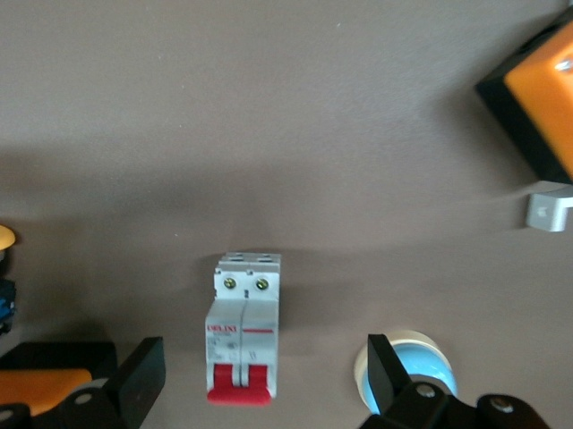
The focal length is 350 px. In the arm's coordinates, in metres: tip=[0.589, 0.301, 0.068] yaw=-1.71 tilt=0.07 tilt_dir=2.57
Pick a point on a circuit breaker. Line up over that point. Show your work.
Circuit breaker: at (243, 335)
Where the gripper would land: (267, 331)
Error right in the picture ≈ -0.013 m
Error up in the picture ≈ -0.002 m
Picture right, in the arm's axes = (cos(yaw), sin(yaw)) = (cos(-1.71), sin(-1.71)) = (-0.139, -0.990)
Picture up, in the arm's axes = (-sin(yaw), cos(yaw)) = (0.990, -0.139)
Move = error right · picture right + error up · picture up = -0.013 · (-0.139, -0.990) + (-0.002) · (0.990, -0.139) = (0.000, 0.013) m
Target = tip + move = (0.589, 0.301) + (0.000, 0.013) = (0.589, 0.314) m
Distance to move = √(0.000² + 0.013²) = 0.013 m
Already lined up (within 0.02 m)? 0.013 < 0.02, so yes
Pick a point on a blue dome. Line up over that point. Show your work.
Blue dome: at (421, 362)
Where the gripper would land: (267, 331)
Error right in the picture ≈ 0.092 m
Error up in the picture ≈ -0.043 m
Picture right, in the arm's axes = (cos(yaw), sin(yaw)) = (cos(-1.71), sin(-1.71)) = (-0.139, -0.990)
Picture up, in the arm's axes = (-sin(yaw), cos(yaw)) = (0.990, -0.139)
Move = error right · picture right + error up · picture up = 0.092 · (-0.139, -0.990) + (-0.043) · (0.990, -0.139) = (-0.055, -0.085) m
Target = tip + move = (0.589, 0.301) + (-0.055, -0.085) = (0.534, 0.216) m
Distance to move = √((-0.055)² + (-0.085)²) = 0.101 m
Already lined up (within 0.02 m)? 0.101 ≥ 0.02, so no
